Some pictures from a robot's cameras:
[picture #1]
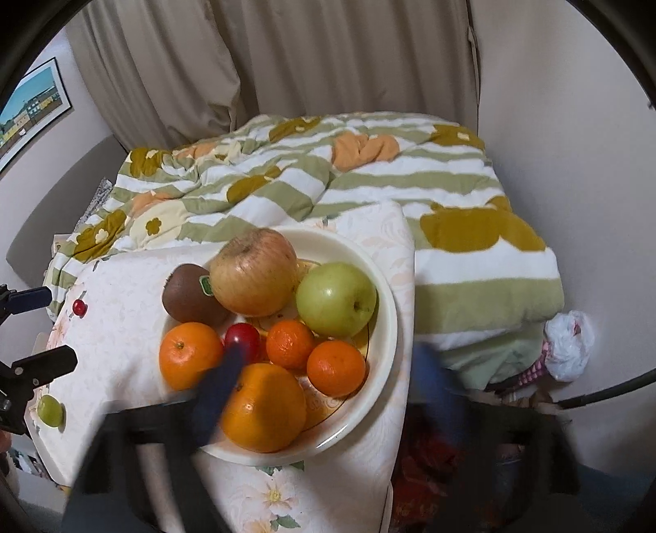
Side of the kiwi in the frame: left.
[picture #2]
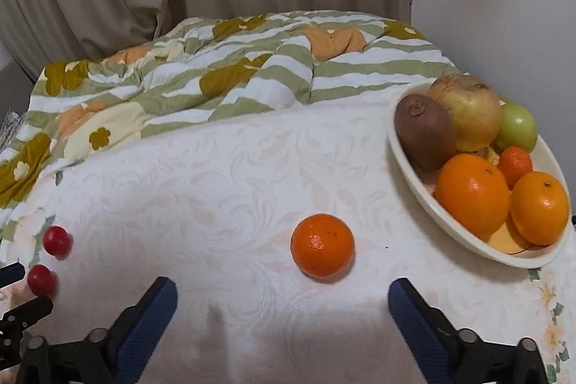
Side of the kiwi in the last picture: right.
